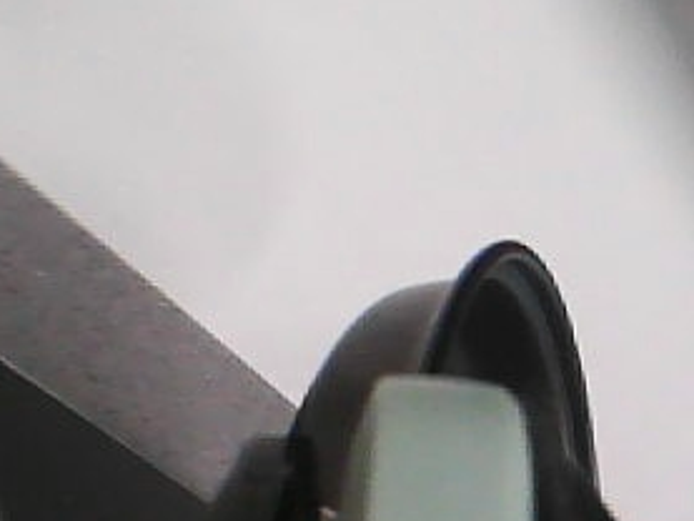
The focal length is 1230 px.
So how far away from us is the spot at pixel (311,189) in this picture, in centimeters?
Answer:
55.2 cm
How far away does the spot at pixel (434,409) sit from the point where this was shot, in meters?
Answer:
0.109 m
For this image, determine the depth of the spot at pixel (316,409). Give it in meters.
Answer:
0.173 m
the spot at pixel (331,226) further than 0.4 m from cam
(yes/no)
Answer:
yes
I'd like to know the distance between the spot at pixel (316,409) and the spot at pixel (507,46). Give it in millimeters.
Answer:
349 mm
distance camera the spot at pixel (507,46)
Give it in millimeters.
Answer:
497 mm
